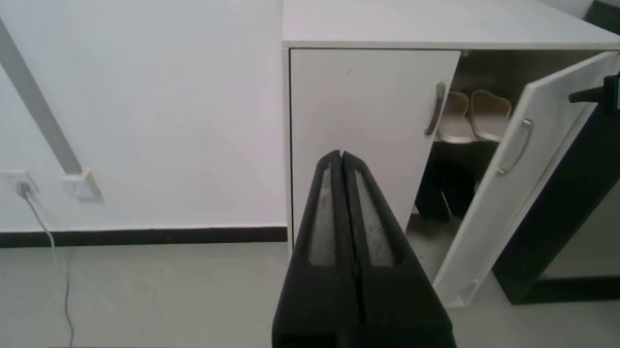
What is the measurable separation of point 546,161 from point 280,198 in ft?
2.046

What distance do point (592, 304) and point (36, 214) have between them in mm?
1591

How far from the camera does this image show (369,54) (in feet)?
1.425

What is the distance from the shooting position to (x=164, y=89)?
2.370 feet

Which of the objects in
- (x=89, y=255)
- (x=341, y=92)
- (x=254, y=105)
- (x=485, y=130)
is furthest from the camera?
(x=89, y=255)

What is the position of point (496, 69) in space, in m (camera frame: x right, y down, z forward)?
(0.413, -0.232, 0.738)

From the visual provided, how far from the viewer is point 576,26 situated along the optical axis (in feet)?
1.664

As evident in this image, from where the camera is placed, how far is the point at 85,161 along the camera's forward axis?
82.9 cm

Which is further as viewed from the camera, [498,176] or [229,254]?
[229,254]

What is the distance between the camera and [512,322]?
2.962 ft

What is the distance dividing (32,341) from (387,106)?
1026 millimetres

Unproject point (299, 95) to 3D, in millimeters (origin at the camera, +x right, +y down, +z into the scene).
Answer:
(-14, -107, 460)

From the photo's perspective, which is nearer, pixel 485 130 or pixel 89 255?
pixel 485 130

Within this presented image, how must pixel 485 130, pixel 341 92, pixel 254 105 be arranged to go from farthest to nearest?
pixel 254 105
pixel 485 130
pixel 341 92

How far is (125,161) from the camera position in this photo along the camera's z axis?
83.6 cm

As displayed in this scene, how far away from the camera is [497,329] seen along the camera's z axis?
889mm

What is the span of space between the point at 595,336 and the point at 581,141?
587mm

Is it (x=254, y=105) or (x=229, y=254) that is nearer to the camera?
(x=254, y=105)

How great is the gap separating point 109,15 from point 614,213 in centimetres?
107.7

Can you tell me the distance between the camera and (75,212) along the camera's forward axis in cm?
93.7

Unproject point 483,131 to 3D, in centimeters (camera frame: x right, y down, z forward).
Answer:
(31.5, -7.8, 60.6)

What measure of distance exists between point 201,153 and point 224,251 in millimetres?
338

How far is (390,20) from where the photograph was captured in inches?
19.53
